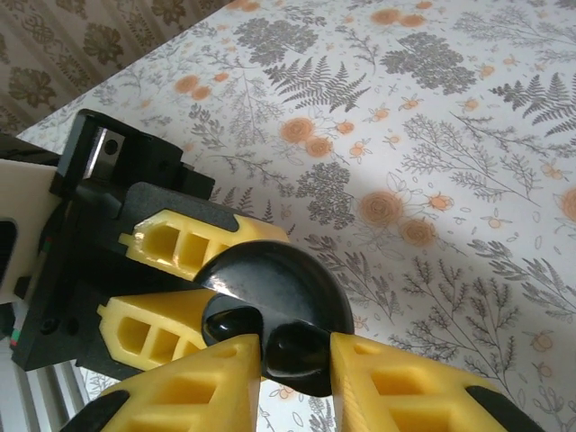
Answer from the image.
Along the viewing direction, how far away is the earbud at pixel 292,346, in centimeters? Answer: 9.1
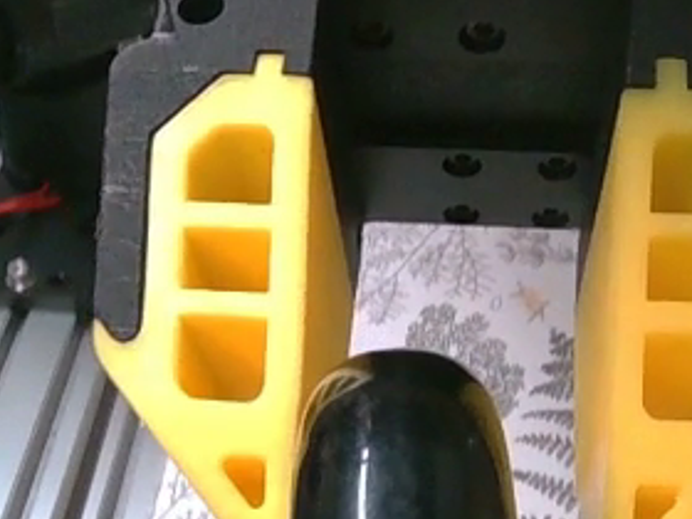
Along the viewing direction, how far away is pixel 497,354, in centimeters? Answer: 42.6
